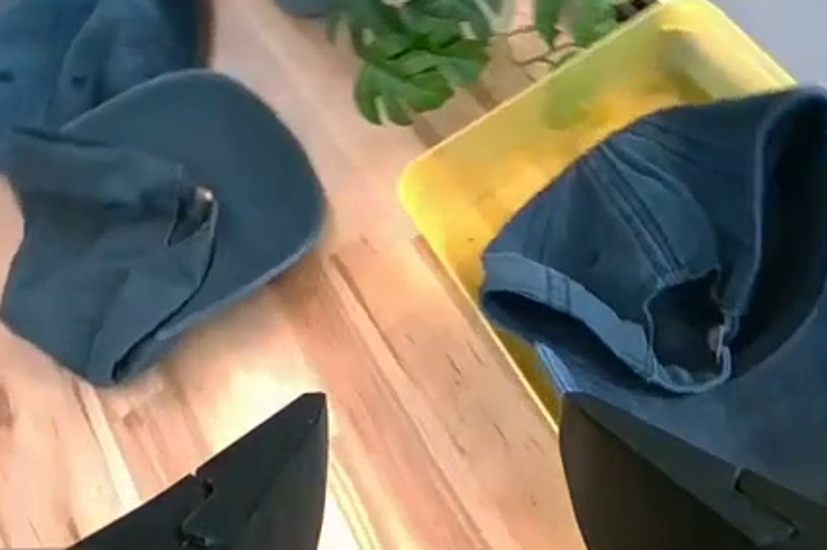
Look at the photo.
- viewer distance to the plant near (440,30) (inches): 13.0
- finger alignment to the bin near (535,165) (inches; use signs: + is right and up): 2.9, 0.1
- the bin near (535,165) offset from the jaw tips along pointing direction (inches): 11.3
